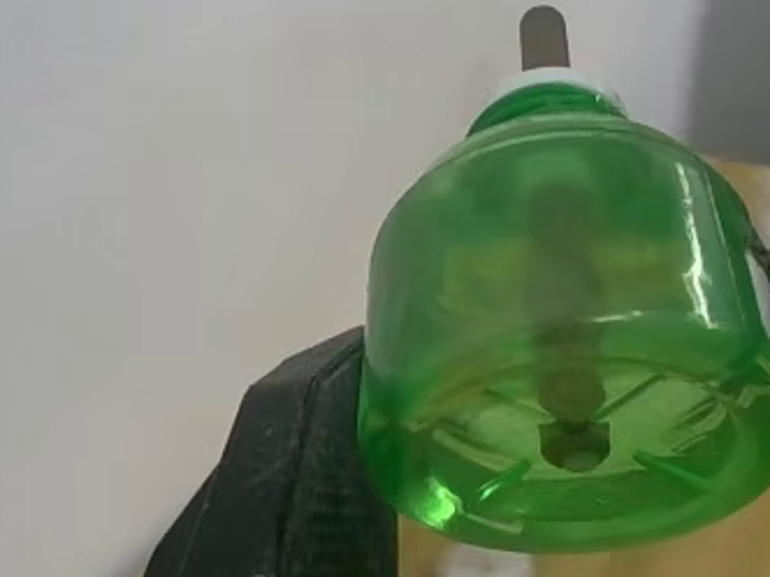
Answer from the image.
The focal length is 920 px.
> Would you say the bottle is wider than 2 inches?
no
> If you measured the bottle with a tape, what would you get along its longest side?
The longest measurement of the bottle is around 2.1 inches.
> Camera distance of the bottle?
The bottle is at a depth of 3.1 inches.
